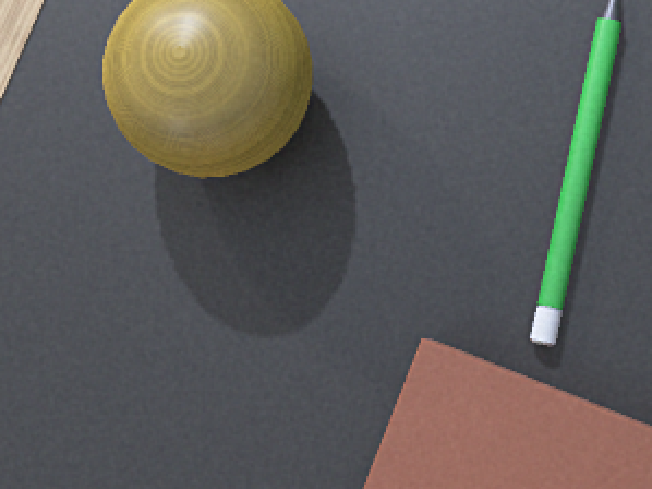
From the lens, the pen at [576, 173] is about 19 inches away.
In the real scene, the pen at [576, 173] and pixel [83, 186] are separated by 7 inches, point to point.
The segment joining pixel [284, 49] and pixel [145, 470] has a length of 6 inches.
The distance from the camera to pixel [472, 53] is 19 inches.
